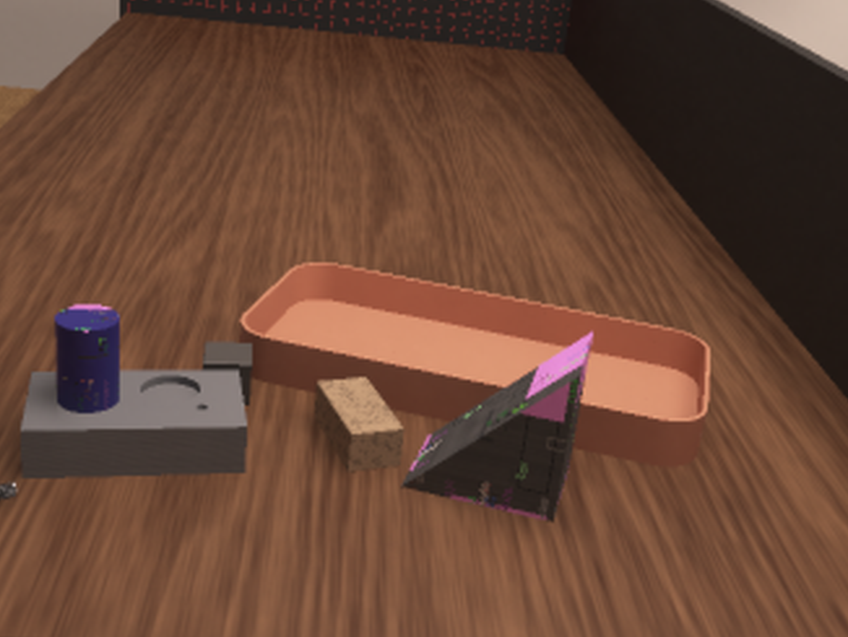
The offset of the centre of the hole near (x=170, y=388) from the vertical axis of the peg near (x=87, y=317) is 0.053 m.
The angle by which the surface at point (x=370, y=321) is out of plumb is 88°.
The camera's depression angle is 24°.
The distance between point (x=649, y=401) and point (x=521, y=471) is 0.205 m.
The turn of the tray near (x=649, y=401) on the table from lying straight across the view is 14°.
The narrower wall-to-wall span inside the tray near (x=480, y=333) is 0.158 m.
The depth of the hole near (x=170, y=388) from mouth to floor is 0.006 m.
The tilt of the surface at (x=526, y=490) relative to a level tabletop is 90°.
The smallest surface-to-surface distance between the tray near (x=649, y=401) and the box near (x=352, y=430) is 0.014 m.
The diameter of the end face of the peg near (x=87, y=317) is 0.039 m.
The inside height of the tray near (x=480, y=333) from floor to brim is 0.033 m.
